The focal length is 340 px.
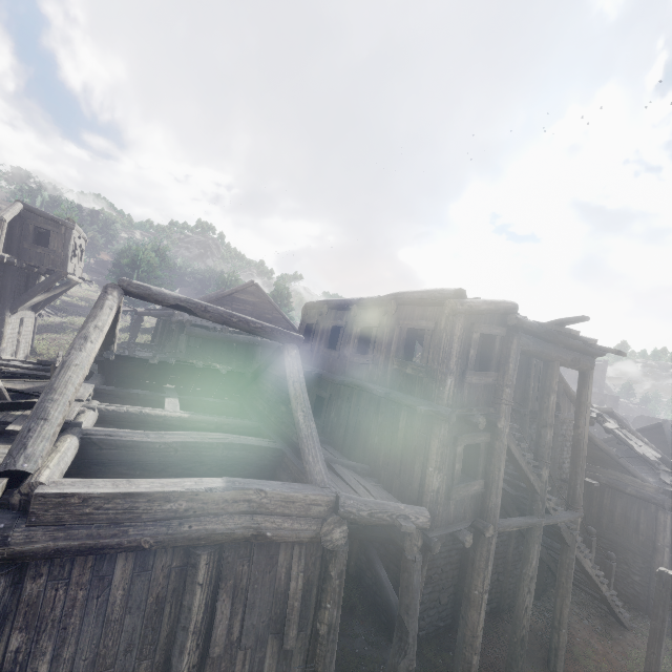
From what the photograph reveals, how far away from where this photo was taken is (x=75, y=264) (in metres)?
20.5

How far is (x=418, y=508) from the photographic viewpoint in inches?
281

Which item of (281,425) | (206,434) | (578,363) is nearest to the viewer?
(206,434)

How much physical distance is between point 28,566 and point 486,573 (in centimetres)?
943

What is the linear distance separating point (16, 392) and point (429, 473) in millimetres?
9065

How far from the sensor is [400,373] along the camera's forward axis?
9.42m

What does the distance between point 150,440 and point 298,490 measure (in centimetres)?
324

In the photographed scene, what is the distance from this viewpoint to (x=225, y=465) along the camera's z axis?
7.51m

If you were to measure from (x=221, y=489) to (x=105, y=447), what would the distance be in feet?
9.30

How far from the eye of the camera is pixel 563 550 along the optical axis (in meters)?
11.1

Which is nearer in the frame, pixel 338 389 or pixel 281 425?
pixel 281 425

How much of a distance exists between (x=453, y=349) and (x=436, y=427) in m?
1.92

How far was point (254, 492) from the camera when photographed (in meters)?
5.44

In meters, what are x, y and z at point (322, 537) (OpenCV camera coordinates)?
(-0.23, 3.49, 5.83)

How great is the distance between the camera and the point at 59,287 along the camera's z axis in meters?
21.0

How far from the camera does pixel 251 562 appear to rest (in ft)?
17.8

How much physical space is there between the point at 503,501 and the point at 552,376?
5371 mm

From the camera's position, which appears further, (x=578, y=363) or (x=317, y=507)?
(x=578, y=363)

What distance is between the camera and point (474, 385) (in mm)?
8648

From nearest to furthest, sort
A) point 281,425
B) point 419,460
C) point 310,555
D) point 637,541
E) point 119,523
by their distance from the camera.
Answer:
point 119,523 < point 310,555 < point 419,460 < point 281,425 < point 637,541

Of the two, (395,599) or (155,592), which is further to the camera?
(395,599)

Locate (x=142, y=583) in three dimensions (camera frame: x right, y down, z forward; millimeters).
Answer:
(-2703, 3450, 4688)

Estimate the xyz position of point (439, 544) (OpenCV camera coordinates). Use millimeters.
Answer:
(2311, 4657, 7508)
